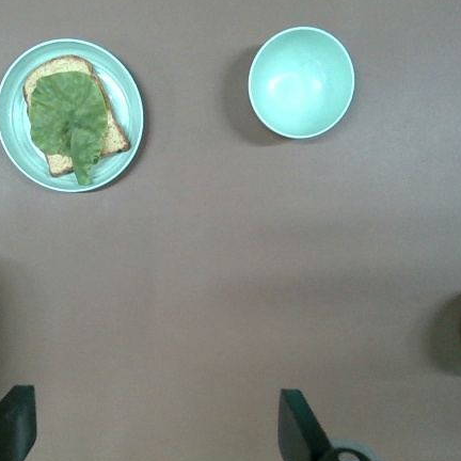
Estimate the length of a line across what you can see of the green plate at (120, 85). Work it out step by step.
Real span ≈ 20.0 cm
Opposite edges: (69, 38), (69, 191)
Span in the image = 191 - 38 = 153 px
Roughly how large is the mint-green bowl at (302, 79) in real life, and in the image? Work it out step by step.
Real span ≈ 13.6 cm
Opposite edges: (301, 27), (301, 138)
Span in the image = 138 - 27 = 111 px
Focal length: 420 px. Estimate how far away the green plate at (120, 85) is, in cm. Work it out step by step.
Depth = focal length × real span / span in the image = 420 × 20.0 / 153 = 54.9 cm
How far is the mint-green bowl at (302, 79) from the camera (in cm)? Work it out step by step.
Depth = focal length × real span / span in the image = 420 × 13.6 / 111 = 51.5 cm
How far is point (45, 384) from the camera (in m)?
0.650
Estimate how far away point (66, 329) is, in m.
0.634
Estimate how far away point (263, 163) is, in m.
0.591
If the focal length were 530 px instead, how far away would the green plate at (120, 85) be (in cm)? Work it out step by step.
Depth = focal length × real span / span in the image = 530 × 20.0 / 153 = 69.3 cm
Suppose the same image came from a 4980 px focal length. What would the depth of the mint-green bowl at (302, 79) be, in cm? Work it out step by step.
Depth = focal length × real span / span in the image = 4980 × 13.6 / 111 = 610.2 cm
